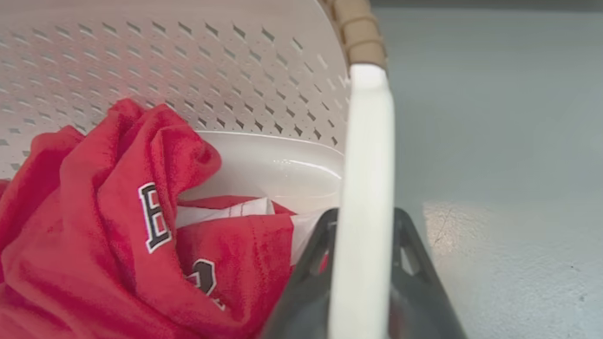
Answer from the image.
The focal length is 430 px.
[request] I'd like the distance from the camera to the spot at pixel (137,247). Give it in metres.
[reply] Around 0.170 metres
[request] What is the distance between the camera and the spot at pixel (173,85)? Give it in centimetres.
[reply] Around 20.5 centimetres
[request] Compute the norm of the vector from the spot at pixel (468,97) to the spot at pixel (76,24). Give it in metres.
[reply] Around 0.197 metres
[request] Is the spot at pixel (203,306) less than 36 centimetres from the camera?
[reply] Yes
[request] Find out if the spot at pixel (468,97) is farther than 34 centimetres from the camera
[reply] No
